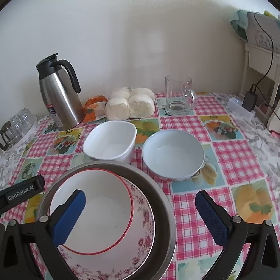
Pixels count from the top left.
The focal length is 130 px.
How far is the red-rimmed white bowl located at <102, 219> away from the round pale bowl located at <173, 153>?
18.3 centimeters
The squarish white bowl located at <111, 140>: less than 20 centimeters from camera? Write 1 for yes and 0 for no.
0
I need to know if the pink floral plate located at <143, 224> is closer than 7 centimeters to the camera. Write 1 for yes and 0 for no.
0
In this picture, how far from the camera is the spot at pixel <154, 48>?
43.5 centimeters
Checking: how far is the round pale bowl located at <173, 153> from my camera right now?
26.2 centimeters
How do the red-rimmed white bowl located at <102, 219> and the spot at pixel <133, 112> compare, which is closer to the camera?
the red-rimmed white bowl located at <102, 219>
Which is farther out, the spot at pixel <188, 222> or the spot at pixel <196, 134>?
the spot at pixel <196, 134>
